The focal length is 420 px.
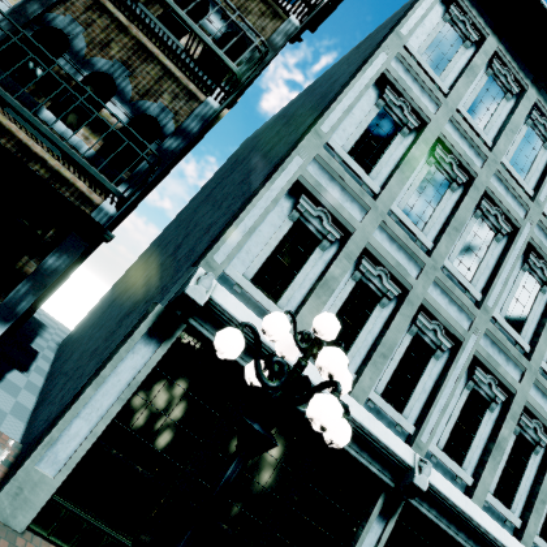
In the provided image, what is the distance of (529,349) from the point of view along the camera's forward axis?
931 cm

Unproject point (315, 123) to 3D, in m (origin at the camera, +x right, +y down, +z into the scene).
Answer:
(0.76, -2.72, 7.17)

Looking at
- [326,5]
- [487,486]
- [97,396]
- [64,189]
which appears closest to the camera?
[97,396]

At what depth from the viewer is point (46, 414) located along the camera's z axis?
312 inches

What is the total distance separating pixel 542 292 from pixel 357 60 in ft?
22.6

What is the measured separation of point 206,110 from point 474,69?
6043 mm

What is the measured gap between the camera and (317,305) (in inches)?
278

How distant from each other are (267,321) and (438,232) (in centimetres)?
611

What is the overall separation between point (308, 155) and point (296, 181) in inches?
19.5

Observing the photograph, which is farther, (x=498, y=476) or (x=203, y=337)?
(x=498, y=476)

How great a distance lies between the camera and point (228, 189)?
1106 centimetres

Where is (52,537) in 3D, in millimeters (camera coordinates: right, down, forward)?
(-2767, 3243, 5731)

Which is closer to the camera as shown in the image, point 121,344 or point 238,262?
point 121,344

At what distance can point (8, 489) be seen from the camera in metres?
5.37

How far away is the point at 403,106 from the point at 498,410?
21.4 feet

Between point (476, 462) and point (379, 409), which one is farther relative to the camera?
point (476, 462)

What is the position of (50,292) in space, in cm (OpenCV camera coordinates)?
(-744, 53, 1411)

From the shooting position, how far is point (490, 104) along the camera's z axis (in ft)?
29.9

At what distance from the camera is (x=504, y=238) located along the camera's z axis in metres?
9.19

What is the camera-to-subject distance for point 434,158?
829 cm

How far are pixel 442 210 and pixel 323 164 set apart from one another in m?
2.93

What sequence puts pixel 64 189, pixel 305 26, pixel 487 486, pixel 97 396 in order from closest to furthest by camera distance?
pixel 97 396 < pixel 64 189 < pixel 487 486 < pixel 305 26

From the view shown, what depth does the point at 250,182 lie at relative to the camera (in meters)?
8.75
